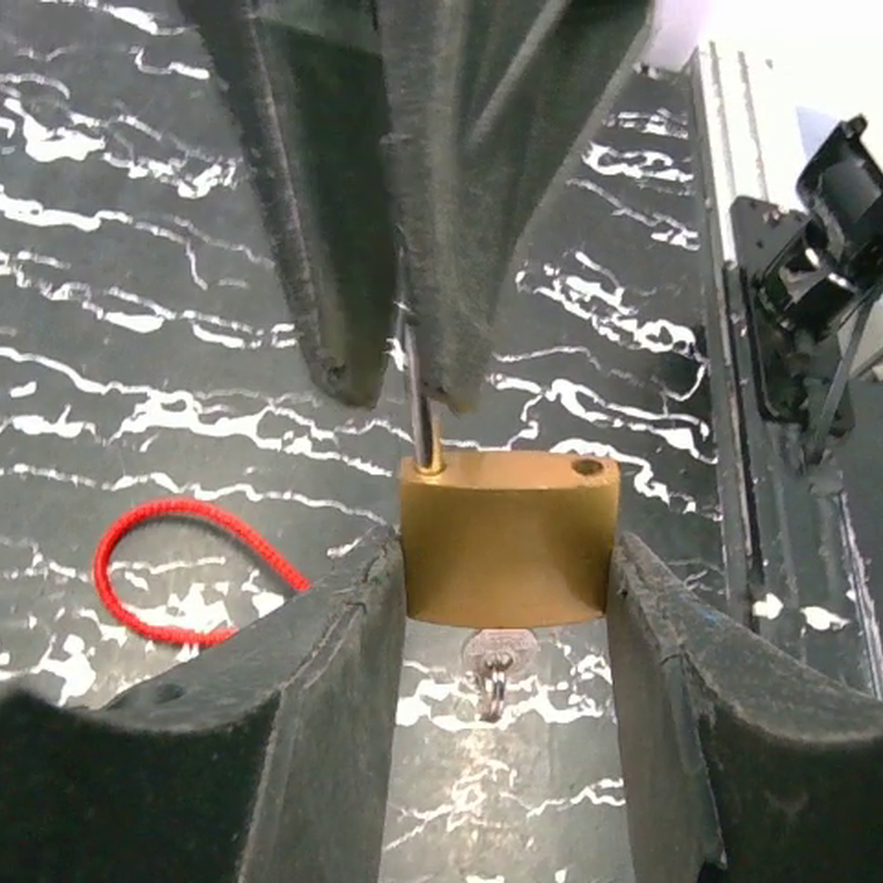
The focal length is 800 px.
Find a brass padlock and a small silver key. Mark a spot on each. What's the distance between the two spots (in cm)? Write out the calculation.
Brass padlock: at (508, 519), depth ≈ 13.2 cm
Small silver key: at (497, 648), depth ≈ 15.1 cm
Difference in the image plane ≈ 2.6 cm
Depth difference = 15.1 − 13.2 = 1.9 cm
Total distance = √(difference in the image plane² + depth difference²) = √(2.6² + 1.9²) = 3.2 cm
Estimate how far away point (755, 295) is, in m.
0.56
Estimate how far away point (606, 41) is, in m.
0.13
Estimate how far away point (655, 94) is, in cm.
65.2
